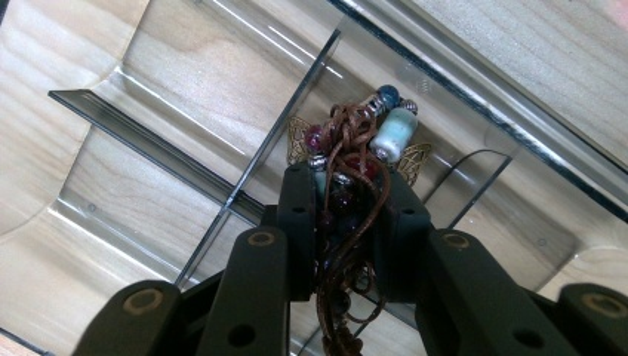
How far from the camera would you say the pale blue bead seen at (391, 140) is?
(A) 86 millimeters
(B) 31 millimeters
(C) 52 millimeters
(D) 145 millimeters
(A)
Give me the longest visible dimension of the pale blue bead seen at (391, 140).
14 millimeters
